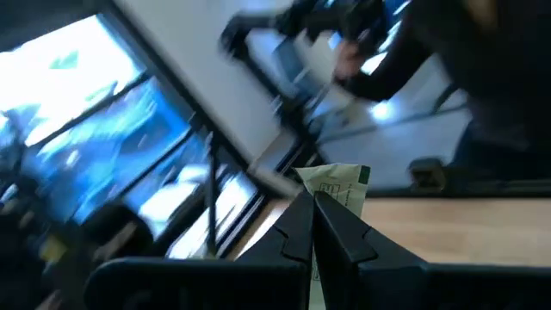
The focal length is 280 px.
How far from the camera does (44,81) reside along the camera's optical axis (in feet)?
7.70

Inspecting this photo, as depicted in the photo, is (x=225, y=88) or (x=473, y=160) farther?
(x=225, y=88)

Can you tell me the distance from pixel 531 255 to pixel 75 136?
9.883ft

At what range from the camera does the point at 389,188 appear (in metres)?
0.50

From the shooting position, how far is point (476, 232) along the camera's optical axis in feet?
1.13

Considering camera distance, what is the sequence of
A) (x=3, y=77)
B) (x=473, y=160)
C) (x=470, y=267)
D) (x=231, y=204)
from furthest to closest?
(x=3, y=77), (x=231, y=204), (x=473, y=160), (x=470, y=267)

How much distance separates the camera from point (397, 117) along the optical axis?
7.900ft

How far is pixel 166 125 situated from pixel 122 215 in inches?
111.86

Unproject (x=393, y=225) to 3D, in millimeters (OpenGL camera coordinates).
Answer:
(182, -106, -434)

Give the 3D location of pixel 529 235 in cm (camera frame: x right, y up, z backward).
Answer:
(28.0, -8.7, -30.6)

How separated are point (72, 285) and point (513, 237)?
0.44 meters

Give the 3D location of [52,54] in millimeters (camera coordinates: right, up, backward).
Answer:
(-1958, 890, -2387)

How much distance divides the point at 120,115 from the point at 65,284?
2.86 m

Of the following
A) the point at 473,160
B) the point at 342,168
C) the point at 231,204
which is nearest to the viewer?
the point at 342,168

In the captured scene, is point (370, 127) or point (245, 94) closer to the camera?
point (370, 127)

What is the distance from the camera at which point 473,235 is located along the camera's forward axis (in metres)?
0.34

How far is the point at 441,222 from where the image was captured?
387 millimetres

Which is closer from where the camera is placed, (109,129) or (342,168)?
(342,168)

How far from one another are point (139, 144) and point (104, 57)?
0.88 m

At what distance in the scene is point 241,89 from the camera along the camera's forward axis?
2.76 meters

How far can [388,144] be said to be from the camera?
7.027 feet

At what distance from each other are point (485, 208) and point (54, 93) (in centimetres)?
306.6

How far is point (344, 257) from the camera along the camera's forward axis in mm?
64
